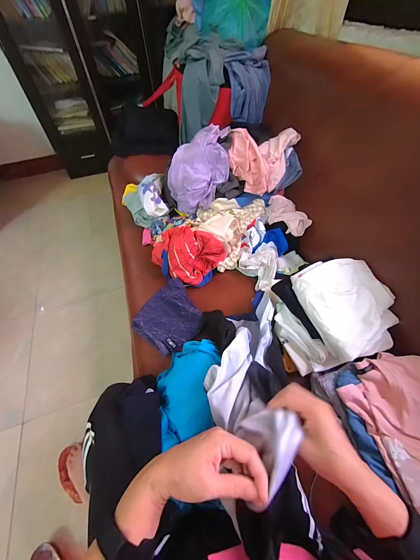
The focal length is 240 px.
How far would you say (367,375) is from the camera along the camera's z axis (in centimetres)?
48.9

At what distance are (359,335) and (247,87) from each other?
839 mm

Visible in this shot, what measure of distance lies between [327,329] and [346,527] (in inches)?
11.66

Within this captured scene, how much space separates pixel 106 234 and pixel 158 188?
736mm

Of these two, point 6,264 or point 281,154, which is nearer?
point 281,154

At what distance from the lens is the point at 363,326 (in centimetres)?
50.1

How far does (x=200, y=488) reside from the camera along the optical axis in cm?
25.8

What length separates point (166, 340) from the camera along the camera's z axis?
619mm

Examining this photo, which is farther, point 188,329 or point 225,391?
point 188,329

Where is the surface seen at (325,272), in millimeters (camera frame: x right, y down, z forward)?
(266, -17, 562)

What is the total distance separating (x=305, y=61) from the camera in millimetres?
760

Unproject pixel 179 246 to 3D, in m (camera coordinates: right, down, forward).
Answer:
(-0.085, -0.094, 0.688)

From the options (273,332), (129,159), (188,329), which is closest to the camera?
(273,332)

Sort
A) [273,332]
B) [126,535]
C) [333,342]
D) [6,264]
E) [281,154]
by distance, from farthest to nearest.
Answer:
[6,264] > [281,154] > [273,332] > [333,342] > [126,535]

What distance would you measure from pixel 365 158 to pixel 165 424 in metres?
0.797

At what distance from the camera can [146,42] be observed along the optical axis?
1451mm

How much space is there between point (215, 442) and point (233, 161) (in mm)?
727

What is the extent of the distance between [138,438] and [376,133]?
86.3 cm

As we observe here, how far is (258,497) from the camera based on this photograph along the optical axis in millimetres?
263

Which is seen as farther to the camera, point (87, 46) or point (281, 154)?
point (87, 46)

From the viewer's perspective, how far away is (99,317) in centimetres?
110.0

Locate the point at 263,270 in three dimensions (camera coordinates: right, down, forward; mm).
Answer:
(154, -28, 707)

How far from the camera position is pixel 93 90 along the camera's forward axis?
1507mm
